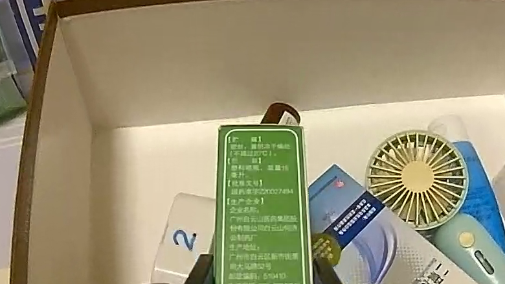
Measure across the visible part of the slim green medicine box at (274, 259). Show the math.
Physical size ≈ 2.9 cm
Opposite edges: (214, 259), (311, 259)
Size in pixels = 311 - 214 = 97 px
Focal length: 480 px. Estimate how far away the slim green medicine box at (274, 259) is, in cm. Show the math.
Depth = focal length * physical size / size in pixels = 480 * 2.9 / 97 = 14.4 cm
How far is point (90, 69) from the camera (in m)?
0.28
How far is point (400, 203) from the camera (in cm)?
27.1
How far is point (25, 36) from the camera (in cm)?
28.6
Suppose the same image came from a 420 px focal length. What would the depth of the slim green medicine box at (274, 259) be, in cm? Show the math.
Depth = focal length * physical size / size in pixels = 420 * 2.9 / 97 = 12.6 cm
